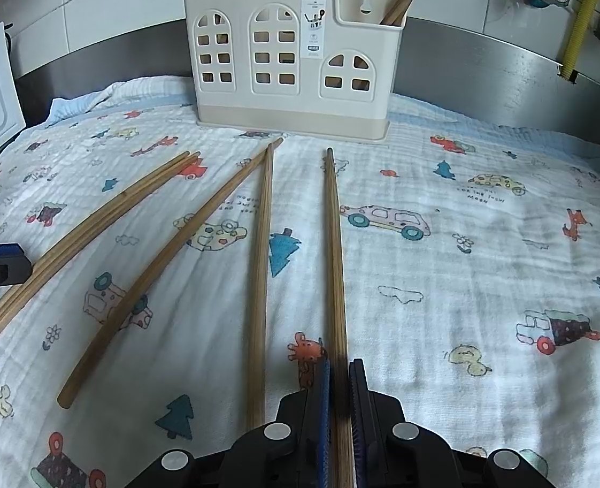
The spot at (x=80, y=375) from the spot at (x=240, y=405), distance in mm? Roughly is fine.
80

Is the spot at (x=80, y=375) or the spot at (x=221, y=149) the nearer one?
spot at (x=80, y=375)

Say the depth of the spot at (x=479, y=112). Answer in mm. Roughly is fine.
356

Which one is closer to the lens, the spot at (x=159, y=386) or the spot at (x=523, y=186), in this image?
spot at (x=159, y=386)

